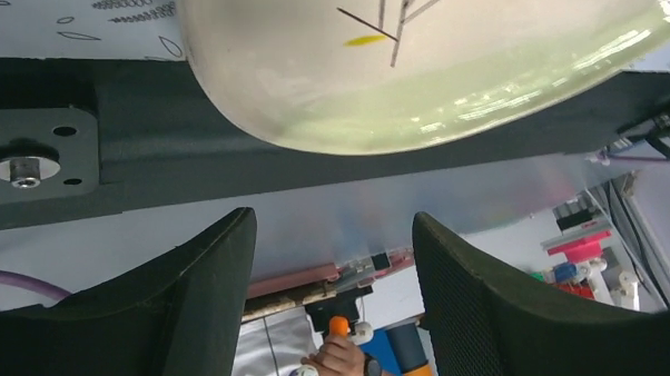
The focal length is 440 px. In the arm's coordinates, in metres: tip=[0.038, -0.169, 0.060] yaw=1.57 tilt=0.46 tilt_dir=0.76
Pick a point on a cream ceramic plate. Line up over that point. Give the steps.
Cream ceramic plate: pixel (358, 23)
Going straight down, the gripper lands at: (296, 118)
Error right in the picture ≈ 0.023 m
Error up in the picture ≈ 0.042 m
Picture right, in the arm's axes = (cos(yaw), sin(yaw)) = (cos(1.57), sin(1.57)) = (0.001, 1.000)
Picture up, in the arm's axes = (-sin(yaw), cos(yaw)) = (-1.000, 0.001)
Move = error right × picture right + error up × picture up = 0.023 × (0.001, 1.000) + 0.042 × (-1.000, 0.001) = (-0.042, 0.023) m
Goal = tip + move = (0.038, -0.169) + (-0.042, 0.023) = (-0.004, -0.146) m
Distance to move = √((-0.042)² + 0.023²) = 0.048 m
Already lined up (within 0.02 m)? 0.048 ≥ 0.02, so no
